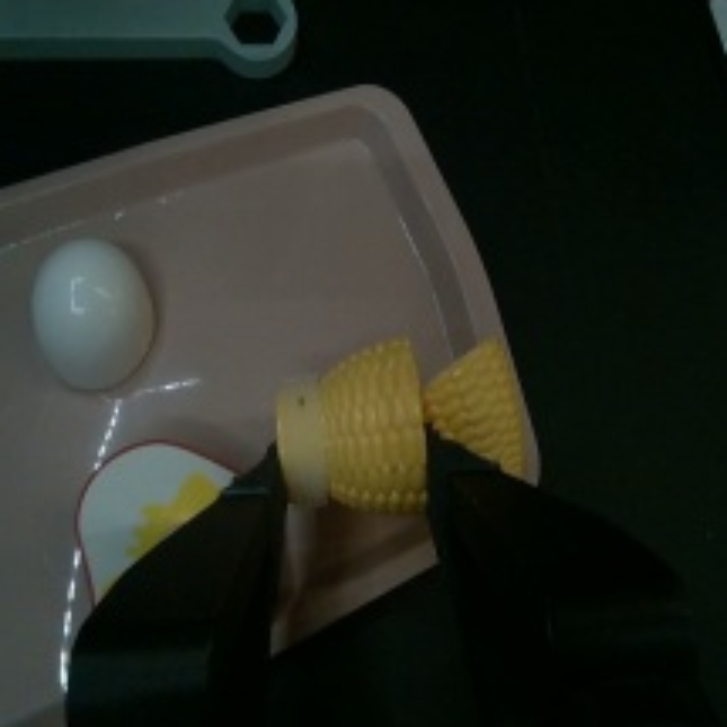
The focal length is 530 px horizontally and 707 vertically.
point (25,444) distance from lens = 7 in
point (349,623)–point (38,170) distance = 7 in
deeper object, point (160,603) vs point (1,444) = point (1,444)
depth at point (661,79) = 11 in
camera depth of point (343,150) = 9 in
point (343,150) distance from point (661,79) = 7 in
